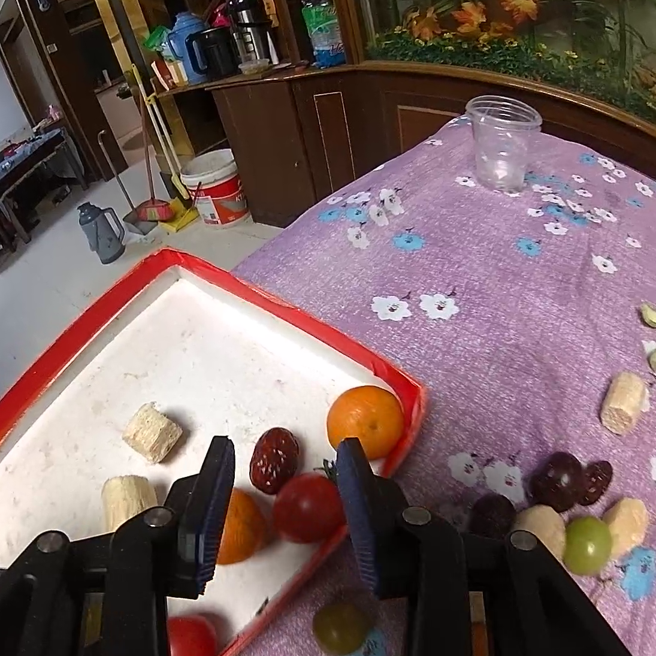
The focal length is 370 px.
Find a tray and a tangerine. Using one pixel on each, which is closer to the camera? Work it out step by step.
Tray: pixel (181, 336), depth ~ 23.6 cm
Tangerine: pixel (367, 414), depth ~ 15.6 cm
Comparison: 15.6 < 23.6
Answer: tangerine
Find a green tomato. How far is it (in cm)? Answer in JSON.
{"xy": [340, 628], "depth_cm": 11.5}
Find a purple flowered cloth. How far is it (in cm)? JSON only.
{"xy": [507, 301], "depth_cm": 21.4}
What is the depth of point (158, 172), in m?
2.305
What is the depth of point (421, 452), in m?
0.171
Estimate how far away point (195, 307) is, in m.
0.249
